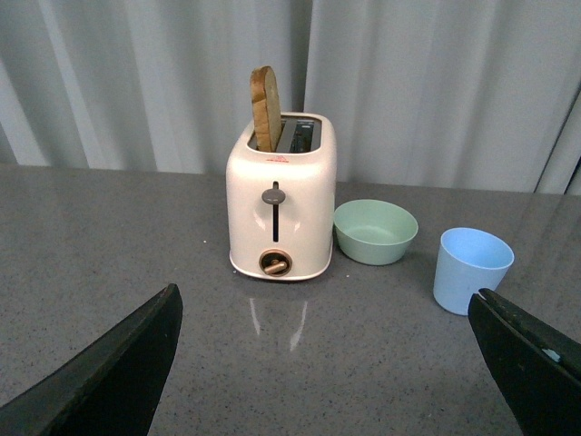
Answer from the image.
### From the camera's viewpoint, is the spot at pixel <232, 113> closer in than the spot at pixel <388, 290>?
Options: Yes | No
No

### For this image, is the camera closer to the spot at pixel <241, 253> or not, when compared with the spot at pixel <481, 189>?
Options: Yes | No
Yes

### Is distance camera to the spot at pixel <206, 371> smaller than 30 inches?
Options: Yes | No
Yes

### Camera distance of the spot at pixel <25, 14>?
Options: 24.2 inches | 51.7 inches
24.2 inches

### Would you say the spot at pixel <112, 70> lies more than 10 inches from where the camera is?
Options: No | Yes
Yes

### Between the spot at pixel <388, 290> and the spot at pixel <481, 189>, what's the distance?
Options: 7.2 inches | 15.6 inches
15.6 inches

